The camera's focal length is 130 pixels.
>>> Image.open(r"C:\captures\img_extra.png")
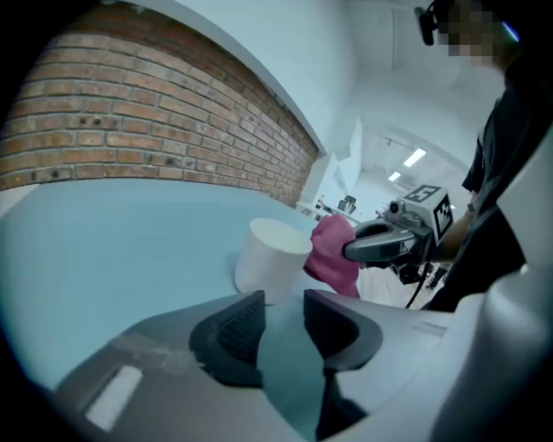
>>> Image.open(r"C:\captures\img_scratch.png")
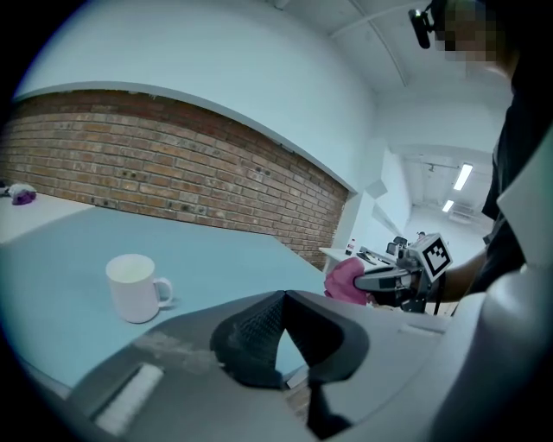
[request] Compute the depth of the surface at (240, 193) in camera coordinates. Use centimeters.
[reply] 81
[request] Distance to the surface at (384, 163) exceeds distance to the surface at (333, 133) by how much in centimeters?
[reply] 17
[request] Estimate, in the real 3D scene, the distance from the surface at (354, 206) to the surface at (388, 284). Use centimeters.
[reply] 133
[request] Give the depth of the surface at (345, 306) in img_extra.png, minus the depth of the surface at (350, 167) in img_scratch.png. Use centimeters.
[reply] -104
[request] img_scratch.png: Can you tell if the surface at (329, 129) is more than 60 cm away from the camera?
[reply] Yes.
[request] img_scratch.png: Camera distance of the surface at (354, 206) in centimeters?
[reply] 131
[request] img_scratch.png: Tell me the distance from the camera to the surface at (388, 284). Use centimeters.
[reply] 18
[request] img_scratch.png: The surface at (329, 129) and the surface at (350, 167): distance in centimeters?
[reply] 43
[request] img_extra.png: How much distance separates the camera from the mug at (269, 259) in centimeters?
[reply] 13
